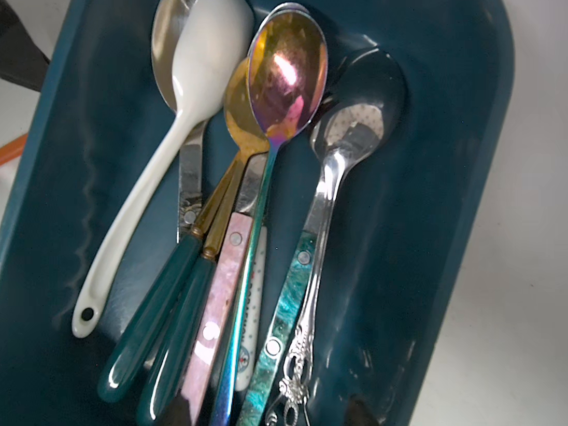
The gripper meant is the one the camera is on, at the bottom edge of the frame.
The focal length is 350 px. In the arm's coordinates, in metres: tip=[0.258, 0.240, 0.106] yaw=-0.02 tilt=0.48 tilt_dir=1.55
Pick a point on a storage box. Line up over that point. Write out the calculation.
Storage box: pixel (474, 69)
Spot straight below the gripper: (257, 323)
Offset right in the picture ≈ 0.086 m
Offset up in the picture ≈ 0.107 m
Picture right, in the arm's axes = (cos(yaw), sin(yaw)) = (cos(-0.02), sin(-0.02)) = (1.000, -0.020)
Picture up, in the arm's axes = (-sin(yaw), cos(yaw)) = (0.020, 1.000)
Move = offset right × picture right + offset up × picture up = 0.086 × (1.000, -0.020) + 0.107 × (0.020, 1.000) = (0.088, 0.105) m
Goal = tip + move = (0.258, 0.240) + (0.088, 0.105) = (0.346, 0.345) m
Distance to move = √(0.088² + 0.105²) = 0.137 m
Lined up before the move (within 0.02 m)? 0.137 ≥ 0.02, so no
